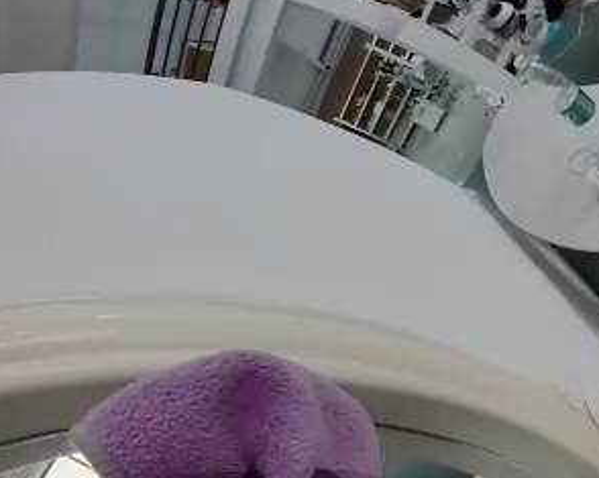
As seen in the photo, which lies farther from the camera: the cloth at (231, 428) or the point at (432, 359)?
The point at (432, 359)
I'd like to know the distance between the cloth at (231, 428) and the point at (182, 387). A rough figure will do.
2 centimeters
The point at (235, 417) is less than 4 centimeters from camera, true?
No
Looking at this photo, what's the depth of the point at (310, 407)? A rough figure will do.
10 centimeters
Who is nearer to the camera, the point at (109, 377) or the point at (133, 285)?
The point at (109, 377)
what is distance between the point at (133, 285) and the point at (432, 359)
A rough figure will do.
16 centimeters
